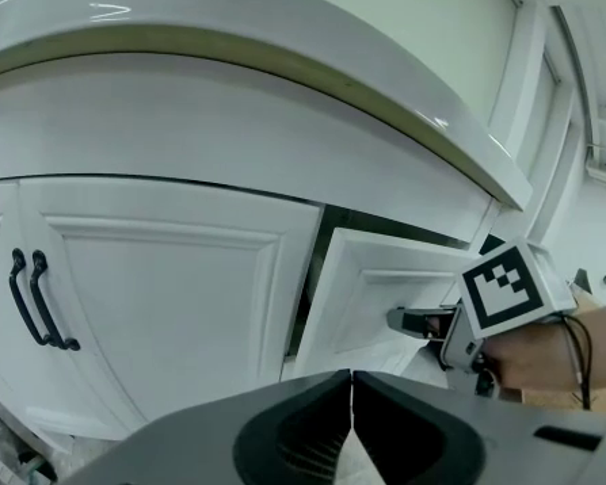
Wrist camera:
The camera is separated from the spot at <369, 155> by 18.4 centimetres.
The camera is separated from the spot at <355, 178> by 19.1 centimetres.
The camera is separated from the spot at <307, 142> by 16.7 centimetres.
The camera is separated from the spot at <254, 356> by 25.2 centimetres.
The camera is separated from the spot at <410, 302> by 26.0 centimetres.
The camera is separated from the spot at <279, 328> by 24.4 centimetres.
